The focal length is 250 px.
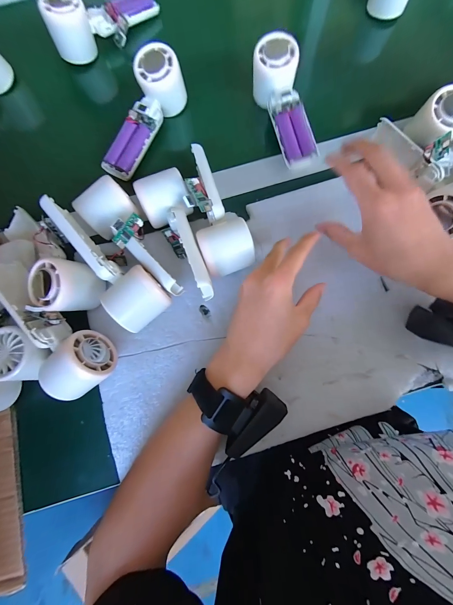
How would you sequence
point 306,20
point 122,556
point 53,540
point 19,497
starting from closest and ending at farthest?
point 122,556, point 19,497, point 53,540, point 306,20

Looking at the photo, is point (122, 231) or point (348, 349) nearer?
point (122, 231)

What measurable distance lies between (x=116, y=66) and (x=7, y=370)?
0.489 meters

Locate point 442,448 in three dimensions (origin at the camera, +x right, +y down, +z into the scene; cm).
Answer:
(18.2, 12.3, 21.0)

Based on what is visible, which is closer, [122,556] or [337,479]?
[122,556]

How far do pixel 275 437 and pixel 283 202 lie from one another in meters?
0.283

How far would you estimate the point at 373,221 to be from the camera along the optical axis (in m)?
0.224

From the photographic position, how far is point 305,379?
0.284 meters

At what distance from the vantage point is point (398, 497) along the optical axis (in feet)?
0.690

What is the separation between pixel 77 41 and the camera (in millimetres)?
354

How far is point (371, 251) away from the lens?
0.235m

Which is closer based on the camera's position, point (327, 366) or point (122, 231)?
point (122, 231)

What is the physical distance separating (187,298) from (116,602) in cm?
26.4

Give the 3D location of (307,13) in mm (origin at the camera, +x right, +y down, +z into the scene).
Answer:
(181, -646, 556)

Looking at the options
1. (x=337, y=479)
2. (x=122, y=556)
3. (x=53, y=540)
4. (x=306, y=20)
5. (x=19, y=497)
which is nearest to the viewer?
(x=122, y=556)

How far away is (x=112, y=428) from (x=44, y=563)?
0.804ft

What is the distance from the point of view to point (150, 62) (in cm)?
31.2

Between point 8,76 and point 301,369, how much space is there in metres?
0.590

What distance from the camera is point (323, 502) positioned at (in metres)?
0.240

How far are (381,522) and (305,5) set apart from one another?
0.906 meters

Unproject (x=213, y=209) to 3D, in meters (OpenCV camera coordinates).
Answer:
(-0.014, -0.104, 0.278)

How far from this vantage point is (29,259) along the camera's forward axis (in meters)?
0.297

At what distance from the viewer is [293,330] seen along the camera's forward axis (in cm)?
22.9
